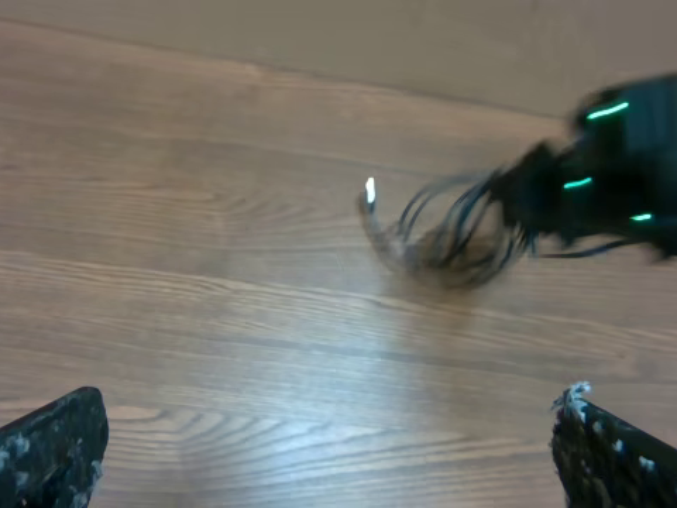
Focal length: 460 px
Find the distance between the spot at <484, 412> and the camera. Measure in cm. 56.2 centimeters
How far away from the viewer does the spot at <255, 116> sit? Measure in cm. 69.6 centimeters
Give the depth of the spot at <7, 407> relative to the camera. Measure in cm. 47.7 centimeters
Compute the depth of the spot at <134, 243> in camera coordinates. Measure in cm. 57.7 centimeters
